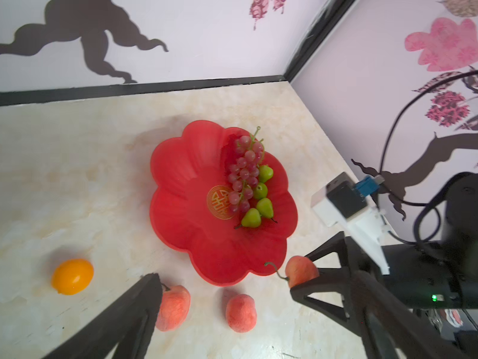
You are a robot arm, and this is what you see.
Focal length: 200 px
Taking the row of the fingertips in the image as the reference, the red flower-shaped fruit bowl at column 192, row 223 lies above it.
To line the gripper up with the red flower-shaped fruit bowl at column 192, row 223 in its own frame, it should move 9.2 centimetres left and 11.9 centimetres down.
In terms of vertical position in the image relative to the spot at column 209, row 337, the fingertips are further up.
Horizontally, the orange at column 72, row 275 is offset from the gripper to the left.
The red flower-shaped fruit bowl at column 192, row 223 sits 23.5 centimetres from the gripper's fingertips.
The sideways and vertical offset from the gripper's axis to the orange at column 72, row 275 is 17.8 centimetres left and 8.8 centimetres down.
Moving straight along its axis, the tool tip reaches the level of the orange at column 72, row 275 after 7.4 centimetres.
